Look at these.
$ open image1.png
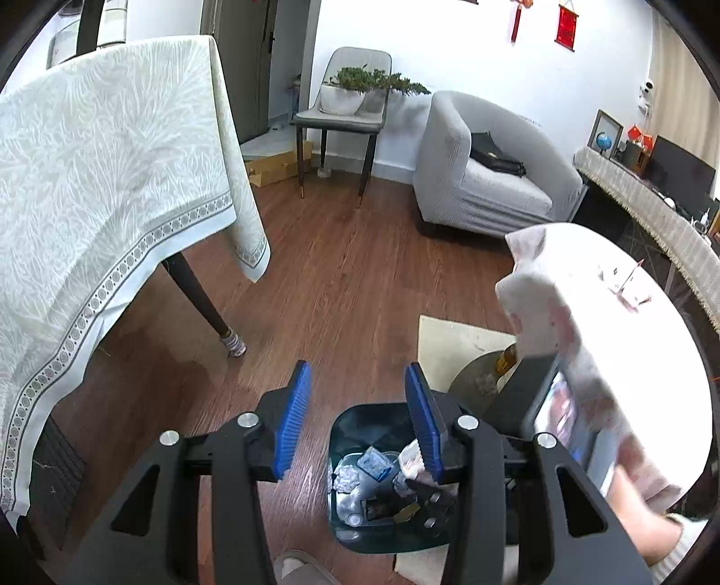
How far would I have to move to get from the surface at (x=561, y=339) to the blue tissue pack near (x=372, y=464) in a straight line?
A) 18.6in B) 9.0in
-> A
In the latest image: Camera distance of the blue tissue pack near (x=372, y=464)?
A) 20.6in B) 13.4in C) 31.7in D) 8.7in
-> A
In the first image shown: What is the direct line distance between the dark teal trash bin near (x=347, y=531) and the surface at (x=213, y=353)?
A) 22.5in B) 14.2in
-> A
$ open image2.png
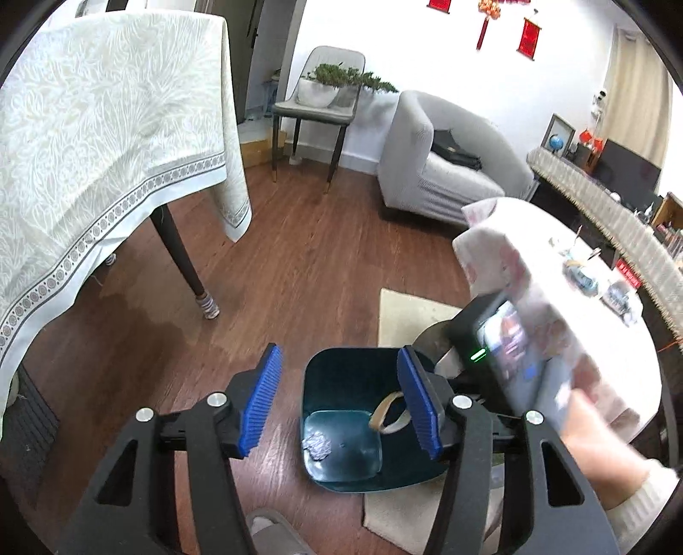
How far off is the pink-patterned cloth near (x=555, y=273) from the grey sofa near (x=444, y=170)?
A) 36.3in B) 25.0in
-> A
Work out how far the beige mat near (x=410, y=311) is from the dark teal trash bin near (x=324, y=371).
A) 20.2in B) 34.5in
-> A
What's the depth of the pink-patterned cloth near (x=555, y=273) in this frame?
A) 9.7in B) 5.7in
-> A
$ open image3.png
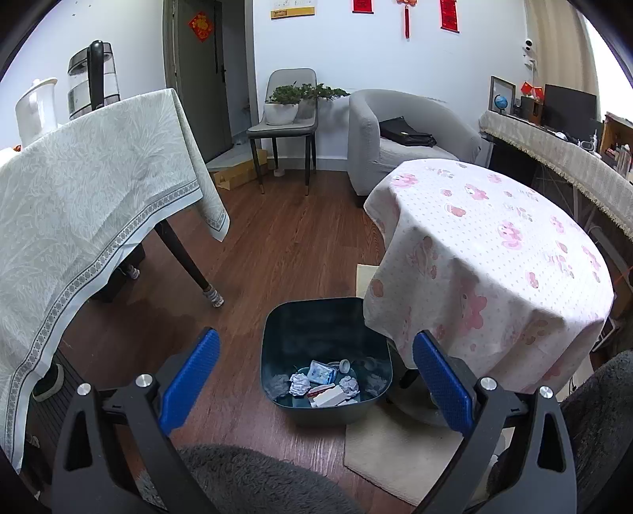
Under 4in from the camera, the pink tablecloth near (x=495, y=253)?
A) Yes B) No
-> B
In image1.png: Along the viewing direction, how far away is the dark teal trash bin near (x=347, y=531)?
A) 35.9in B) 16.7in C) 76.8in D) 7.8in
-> B
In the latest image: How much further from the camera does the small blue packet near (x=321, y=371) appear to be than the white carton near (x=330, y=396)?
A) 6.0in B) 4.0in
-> B
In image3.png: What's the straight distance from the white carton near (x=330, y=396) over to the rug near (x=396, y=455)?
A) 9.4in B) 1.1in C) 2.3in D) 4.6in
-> A
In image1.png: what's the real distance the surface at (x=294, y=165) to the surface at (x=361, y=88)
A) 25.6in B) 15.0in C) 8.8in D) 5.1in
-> A
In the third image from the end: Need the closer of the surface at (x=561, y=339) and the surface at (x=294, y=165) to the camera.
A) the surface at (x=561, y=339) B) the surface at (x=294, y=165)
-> A
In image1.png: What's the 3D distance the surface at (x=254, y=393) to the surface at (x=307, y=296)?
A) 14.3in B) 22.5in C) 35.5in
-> A
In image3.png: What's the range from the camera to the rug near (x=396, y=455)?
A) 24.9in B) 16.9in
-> B
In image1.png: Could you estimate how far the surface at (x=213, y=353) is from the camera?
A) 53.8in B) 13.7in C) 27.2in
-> C
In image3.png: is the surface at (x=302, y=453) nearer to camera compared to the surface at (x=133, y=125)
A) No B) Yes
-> A
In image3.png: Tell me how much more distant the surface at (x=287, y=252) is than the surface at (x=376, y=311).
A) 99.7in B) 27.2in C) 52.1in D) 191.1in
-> B
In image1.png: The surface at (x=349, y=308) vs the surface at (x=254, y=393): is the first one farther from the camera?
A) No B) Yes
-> B
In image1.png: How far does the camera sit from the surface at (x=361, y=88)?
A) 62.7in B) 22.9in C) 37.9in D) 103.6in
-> C
